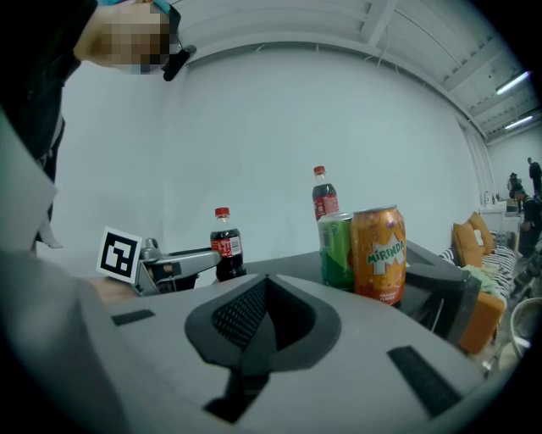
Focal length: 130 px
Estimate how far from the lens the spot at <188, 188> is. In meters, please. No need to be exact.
0.65 meters.
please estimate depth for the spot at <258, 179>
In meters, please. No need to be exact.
0.64 meters.
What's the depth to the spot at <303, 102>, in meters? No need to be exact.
0.65 meters.
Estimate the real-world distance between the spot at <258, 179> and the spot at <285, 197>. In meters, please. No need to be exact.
0.16 meters.
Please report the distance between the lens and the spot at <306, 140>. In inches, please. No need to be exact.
25 inches.
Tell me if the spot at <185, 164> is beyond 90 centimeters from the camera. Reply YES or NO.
NO.
